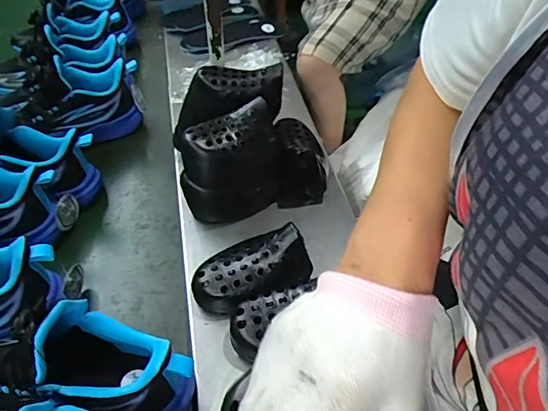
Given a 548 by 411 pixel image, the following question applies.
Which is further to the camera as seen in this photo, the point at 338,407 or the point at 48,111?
the point at 48,111

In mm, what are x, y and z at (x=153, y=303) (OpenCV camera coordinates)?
(-150, 122, 570)

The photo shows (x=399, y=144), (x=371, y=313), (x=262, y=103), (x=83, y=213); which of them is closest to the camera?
(x=371, y=313)

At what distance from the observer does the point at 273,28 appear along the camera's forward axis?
1070 mm

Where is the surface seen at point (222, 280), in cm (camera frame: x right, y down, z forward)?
(-5.9, 8.5, 52.0)

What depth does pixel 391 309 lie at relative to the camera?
22.9 cm

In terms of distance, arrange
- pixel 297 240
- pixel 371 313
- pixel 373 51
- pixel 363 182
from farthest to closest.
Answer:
pixel 373 51
pixel 363 182
pixel 297 240
pixel 371 313

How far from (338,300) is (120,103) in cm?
68.1

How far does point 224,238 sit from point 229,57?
490 mm

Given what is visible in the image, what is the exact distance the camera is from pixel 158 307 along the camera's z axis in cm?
56.6

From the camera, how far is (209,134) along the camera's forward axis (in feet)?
1.883

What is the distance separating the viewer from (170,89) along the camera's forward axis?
89.9cm

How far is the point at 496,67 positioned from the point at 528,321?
0.108 metres

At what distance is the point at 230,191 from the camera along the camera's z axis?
61.4cm

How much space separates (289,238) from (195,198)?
16.1cm

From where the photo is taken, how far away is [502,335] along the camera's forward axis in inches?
7.78

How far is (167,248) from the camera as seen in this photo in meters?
0.627

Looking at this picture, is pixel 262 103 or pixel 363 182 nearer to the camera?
pixel 262 103

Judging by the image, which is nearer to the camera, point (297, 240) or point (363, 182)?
point (297, 240)

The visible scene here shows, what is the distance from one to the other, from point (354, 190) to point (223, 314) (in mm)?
470

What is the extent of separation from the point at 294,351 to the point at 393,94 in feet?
3.929

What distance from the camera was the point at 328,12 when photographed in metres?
1.057

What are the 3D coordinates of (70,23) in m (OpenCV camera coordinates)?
(-0.426, -0.382, 0.962)
